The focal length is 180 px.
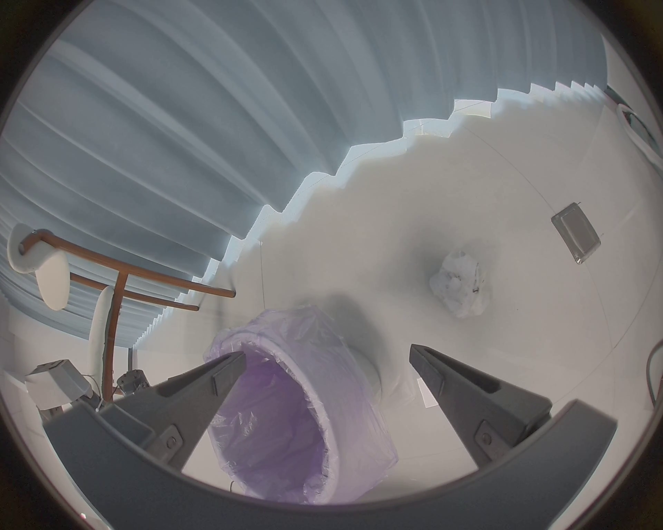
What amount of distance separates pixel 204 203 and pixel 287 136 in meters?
0.332

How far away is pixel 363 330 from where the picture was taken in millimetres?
365

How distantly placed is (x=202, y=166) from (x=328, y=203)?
1.373 ft

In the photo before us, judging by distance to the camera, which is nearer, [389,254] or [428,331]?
[428,331]

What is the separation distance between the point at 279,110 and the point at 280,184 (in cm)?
22.9

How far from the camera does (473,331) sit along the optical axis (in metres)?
0.259

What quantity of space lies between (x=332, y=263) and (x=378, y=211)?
179mm

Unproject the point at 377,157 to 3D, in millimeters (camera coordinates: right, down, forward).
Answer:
(149, -338, 503)

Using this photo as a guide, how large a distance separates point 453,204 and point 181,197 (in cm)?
74.2

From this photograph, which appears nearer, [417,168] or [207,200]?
[417,168]

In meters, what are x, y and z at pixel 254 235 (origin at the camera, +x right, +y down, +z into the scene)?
(-0.309, -0.121, 0.686)

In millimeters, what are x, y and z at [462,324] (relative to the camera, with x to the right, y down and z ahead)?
(245, 109, 274)

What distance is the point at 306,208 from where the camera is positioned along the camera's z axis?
1.906 feet

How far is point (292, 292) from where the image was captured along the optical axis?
1.618 ft

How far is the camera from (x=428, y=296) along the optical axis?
0.322 m

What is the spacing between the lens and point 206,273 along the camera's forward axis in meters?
0.810

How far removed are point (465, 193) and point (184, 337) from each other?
1.326 meters

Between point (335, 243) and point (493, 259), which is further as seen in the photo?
point (335, 243)

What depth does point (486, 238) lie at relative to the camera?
29.2 centimetres

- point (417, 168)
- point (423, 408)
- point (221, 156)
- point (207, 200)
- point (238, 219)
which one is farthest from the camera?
point (238, 219)

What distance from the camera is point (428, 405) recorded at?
252 millimetres

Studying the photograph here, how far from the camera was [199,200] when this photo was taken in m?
0.472

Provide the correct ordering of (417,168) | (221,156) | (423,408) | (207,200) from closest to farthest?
1. (423,408)
2. (221,156)
3. (417,168)
4. (207,200)
